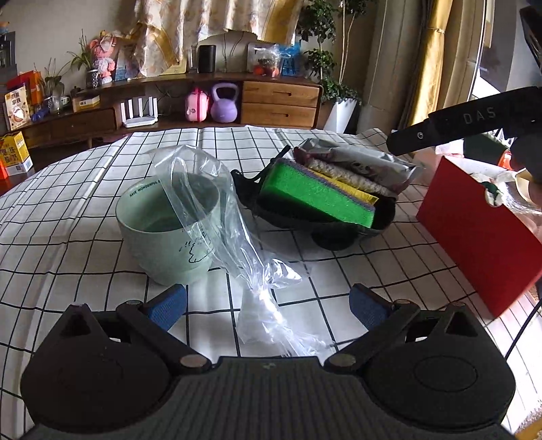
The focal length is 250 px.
[request] How far back from the lens is the black bowl (millimeters)? Just the number. It may not be in the frame, in which case answer n/a.
[reply] 249
[request] Is a red box in the frame? Write 1 for yes and 0 for no.
[reply] 1
[request] Give a pixel on a green-and-purple sponge, and its distance along the optical axis in millimeters. It may not be in the frame, in which case answer n/a.
[reply] column 315, row 193, 215 mm
[request] How far is the spot at column 359, row 49 away from the silver pouch at column 366, row 159 (millimeters)? Just the number. It may not be in the frame, in which case answer n/a.
[reply] 1788
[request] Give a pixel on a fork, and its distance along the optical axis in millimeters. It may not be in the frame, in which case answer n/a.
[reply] n/a
